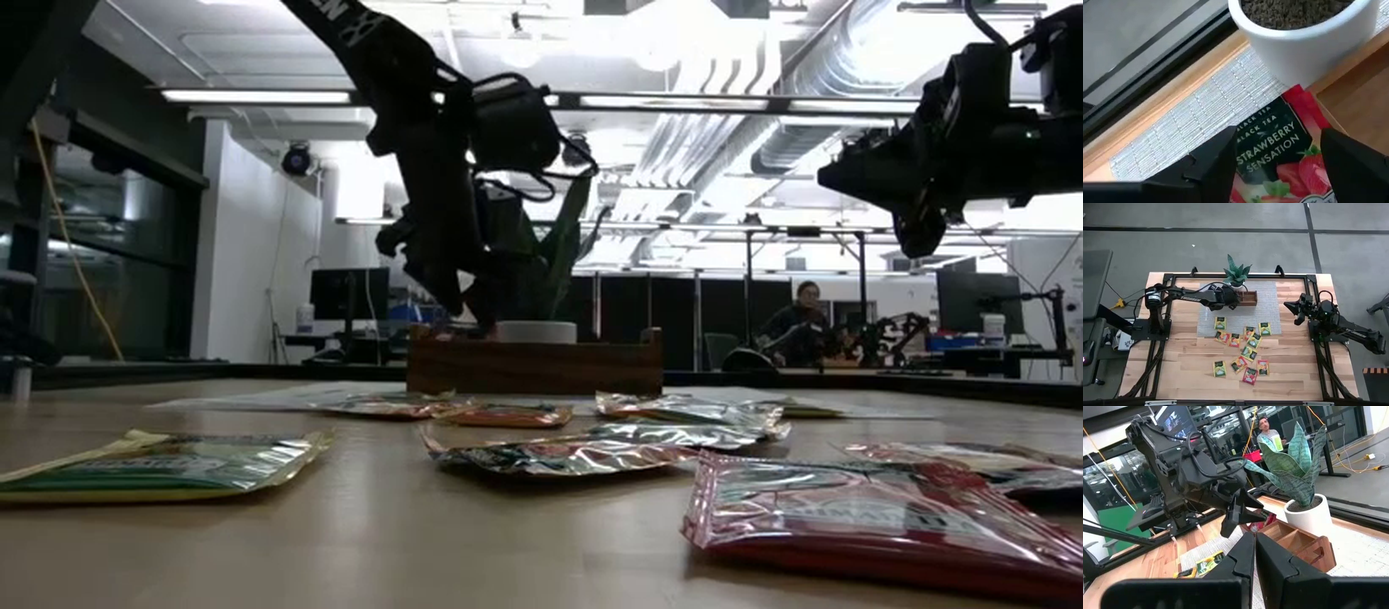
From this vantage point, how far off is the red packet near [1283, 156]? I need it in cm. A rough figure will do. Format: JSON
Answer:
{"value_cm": 12}
